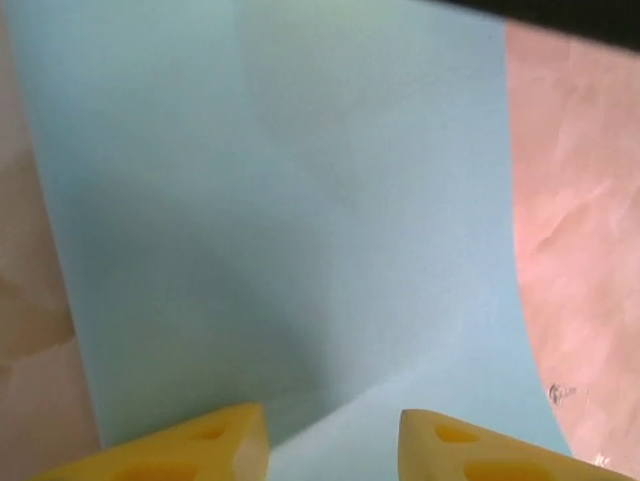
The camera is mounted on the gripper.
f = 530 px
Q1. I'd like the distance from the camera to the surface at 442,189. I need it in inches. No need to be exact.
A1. 4 inches

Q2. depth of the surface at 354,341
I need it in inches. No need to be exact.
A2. 4 inches

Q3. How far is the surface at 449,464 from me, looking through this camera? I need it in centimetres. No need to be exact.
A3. 7 centimetres

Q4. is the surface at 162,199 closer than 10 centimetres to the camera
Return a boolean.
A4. true

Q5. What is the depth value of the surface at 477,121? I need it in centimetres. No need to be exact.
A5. 11 centimetres

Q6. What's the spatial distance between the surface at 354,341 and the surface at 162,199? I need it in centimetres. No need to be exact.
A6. 5 centimetres

